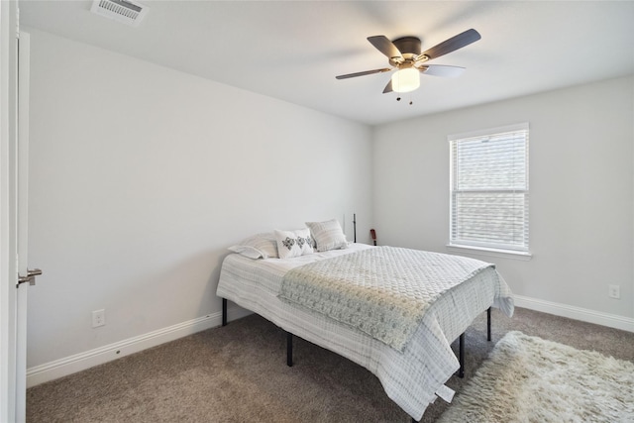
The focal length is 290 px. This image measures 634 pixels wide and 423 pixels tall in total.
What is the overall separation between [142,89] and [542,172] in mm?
4055

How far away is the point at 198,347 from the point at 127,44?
2.47 metres

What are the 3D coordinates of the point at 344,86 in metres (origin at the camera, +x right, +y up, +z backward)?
(0.28, 1.28, -2.98)

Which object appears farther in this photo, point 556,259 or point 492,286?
point 556,259

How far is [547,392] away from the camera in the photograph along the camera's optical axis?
1869 millimetres

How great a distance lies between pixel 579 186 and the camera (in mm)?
3000

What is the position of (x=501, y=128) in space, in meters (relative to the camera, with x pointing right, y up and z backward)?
(2.17, 0.98, -3.43)

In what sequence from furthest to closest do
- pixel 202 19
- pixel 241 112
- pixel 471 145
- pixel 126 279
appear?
pixel 471 145, pixel 241 112, pixel 126 279, pixel 202 19

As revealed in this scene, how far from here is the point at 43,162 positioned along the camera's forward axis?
78.8 inches

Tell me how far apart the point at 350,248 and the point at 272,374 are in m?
1.62

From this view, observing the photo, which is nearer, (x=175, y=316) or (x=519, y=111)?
(x=175, y=316)

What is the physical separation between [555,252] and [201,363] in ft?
12.0

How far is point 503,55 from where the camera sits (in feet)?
7.67

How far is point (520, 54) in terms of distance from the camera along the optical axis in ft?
7.60

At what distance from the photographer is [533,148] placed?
10.7 ft

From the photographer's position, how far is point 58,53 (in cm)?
205

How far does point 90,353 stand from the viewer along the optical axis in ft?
7.22

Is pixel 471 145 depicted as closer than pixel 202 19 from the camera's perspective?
No

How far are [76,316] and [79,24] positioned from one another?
204cm

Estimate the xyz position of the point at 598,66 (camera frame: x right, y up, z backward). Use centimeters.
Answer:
(245, 126, -254)

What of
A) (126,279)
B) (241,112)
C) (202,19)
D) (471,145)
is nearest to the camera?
(202,19)

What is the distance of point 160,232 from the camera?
255 centimetres

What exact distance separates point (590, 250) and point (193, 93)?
420 centimetres
